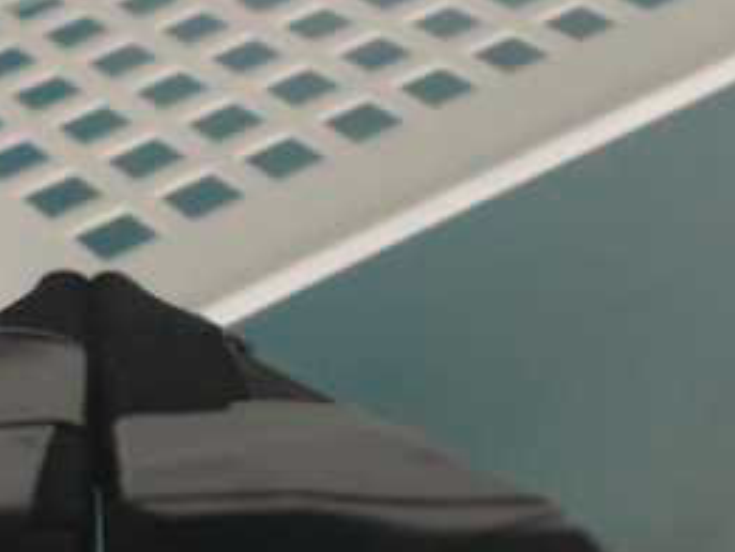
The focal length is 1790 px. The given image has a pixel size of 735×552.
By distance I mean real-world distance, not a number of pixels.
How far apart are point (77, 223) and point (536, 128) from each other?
75 mm

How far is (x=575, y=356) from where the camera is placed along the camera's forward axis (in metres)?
0.500

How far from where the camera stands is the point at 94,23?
0.331 metres

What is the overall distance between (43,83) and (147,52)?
20mm

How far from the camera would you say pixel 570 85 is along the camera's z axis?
0.299 meters

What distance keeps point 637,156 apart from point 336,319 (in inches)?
3.92

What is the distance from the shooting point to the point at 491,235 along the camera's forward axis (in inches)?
18.22

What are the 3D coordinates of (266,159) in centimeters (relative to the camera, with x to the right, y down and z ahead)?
(-1.6, -1.9, 29.3)

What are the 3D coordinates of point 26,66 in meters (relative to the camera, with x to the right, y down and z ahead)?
(-0.062, -0.038, 0.322)

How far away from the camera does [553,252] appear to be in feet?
1.572

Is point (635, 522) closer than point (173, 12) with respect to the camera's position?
No

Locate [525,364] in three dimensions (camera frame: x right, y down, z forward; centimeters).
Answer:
(4.2, 2.4, 48.8)

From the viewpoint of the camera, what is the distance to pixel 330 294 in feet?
1.429

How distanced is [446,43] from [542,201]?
165mm

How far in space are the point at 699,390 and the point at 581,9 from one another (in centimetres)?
23.9

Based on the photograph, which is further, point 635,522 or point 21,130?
point 635,522

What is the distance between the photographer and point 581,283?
491mm

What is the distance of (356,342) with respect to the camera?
446 millimetres

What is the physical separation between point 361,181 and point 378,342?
0.175 meters

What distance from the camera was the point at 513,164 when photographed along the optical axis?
28.3 centimetres
